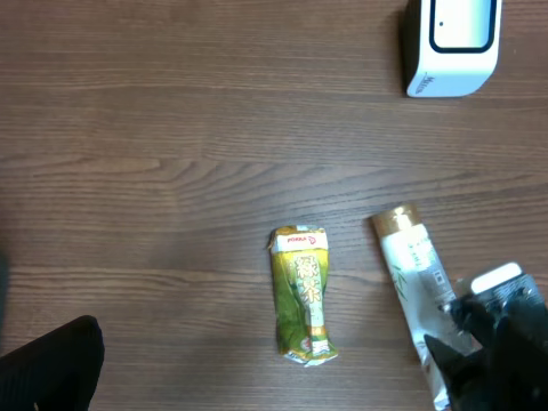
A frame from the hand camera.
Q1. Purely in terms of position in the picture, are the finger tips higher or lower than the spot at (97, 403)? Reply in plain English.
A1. The finger tips are higher in the picture.

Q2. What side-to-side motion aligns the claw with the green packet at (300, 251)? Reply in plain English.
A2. Roughly 0.4 in right for the green packet at (300, 251).

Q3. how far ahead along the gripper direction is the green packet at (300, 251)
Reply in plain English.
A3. 9.6 in more.

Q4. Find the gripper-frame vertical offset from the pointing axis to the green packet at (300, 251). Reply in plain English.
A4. The up/down move of the end effector in its own frame that lines it up with the green packet at (300, 251) is 5.2 in down.

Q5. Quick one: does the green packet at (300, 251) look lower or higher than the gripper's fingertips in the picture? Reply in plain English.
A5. The green packet at (300, 251) is higher in the picture.

